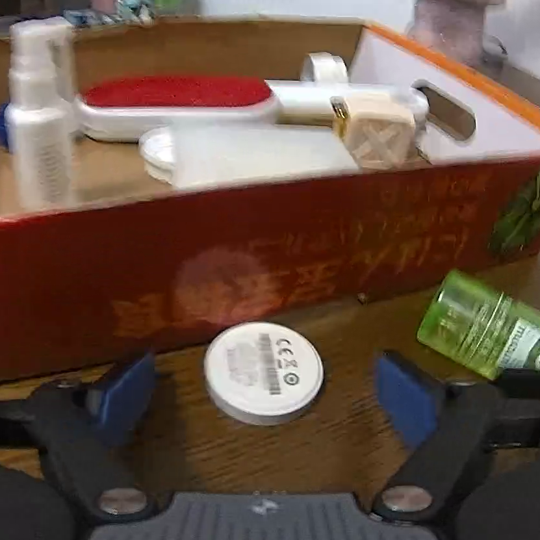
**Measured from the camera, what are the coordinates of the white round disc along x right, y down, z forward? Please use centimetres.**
[-0.1, 4.4, 15.9]

